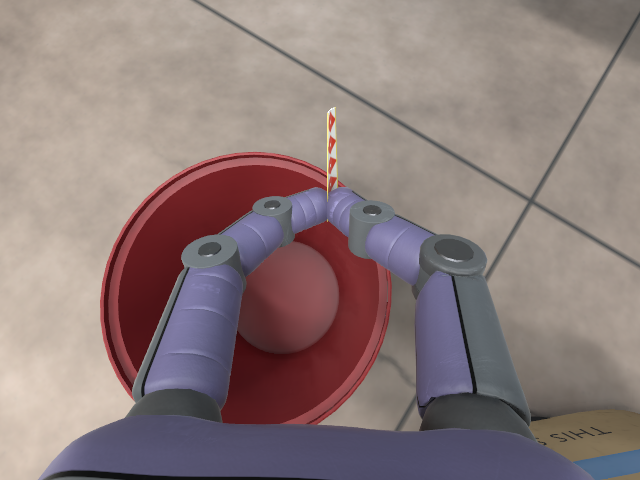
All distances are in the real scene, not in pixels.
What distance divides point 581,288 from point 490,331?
614 mm

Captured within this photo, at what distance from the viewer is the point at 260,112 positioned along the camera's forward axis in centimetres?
59.1

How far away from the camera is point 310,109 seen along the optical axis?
1.943 ft

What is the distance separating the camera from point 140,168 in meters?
0.565

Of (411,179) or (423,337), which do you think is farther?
(411,179)

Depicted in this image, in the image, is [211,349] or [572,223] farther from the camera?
[572,223]

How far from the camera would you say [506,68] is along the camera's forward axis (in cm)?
61.2

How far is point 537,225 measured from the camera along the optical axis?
0.533 meters

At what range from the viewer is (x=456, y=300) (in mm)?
72

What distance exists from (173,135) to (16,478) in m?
0.621

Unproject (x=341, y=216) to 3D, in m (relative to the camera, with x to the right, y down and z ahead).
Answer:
(0.009, -0.010, 0.118)

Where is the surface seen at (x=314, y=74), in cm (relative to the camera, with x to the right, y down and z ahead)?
(-1.2, -35.1, 61.2)

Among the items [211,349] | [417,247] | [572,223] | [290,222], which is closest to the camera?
[211,349]

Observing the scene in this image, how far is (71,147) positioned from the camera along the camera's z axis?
576 millimetres

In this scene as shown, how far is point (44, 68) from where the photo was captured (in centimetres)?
61.9

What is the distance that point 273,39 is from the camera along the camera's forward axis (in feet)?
2.077

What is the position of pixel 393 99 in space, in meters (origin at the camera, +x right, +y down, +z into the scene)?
(0.152, -0.291, 0.596)

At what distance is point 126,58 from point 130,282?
1.980ft

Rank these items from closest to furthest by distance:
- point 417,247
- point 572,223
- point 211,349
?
point 211,349 < point 417,247 < point 572,223

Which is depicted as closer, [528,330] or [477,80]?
[528,330]

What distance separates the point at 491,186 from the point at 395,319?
315mm

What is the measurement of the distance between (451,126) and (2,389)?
928 mm

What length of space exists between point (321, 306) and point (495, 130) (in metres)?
0.491
